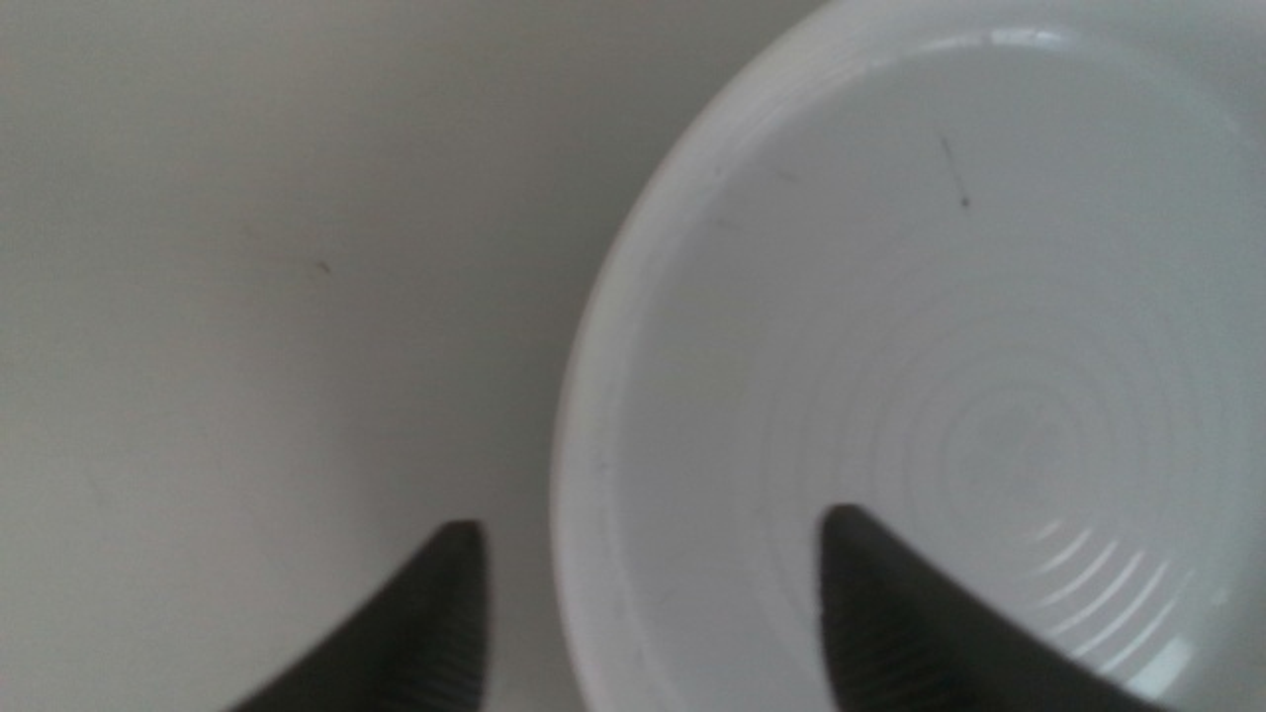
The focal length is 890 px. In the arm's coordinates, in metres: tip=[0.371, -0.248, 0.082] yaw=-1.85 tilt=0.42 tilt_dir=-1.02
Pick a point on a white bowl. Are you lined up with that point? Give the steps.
White bowl: at (950, 376)
Where the gripper would land: (595, 526)
Gap right in the image ~ 0.071 m
Gap up in the image ~ 0.022 m
Image right, in the arm's axes = (cos(yaw), sin(yaw)) = (cos(-1.85), sin(-1.85)) = (-0.276, -0.961)
Image up, in the arm's axes = (-sin(yaw), cos(yaw)) = (0.961, -0.276)
Move = gap right * image right + gap up * image up = 0.071 * (-0.276, -0.961) + 0.022 * (0.961, -0.276) = (0.002, -0.074) m
Goal = tip + move = (0.371, -0.248) + (0.002, -0.074) = (0.373, -0.322) m
Length of the move = sqrt(0.002**2 + (-0.074)**2) = 0.074 m
Lined up (within 0.02 m)? 0.074 >= 0.02, so no
